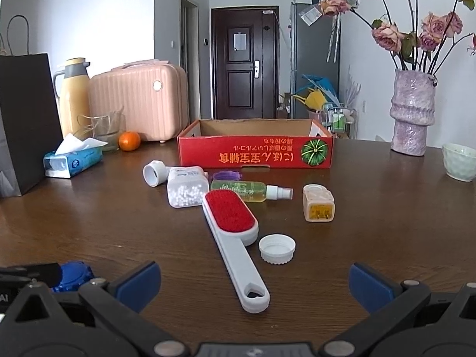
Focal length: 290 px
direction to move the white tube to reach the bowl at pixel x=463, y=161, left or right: right
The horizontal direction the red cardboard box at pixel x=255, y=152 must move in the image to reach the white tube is left.
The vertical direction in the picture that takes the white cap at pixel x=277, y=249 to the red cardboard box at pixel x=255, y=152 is up.
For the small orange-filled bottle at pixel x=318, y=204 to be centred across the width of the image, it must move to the left.
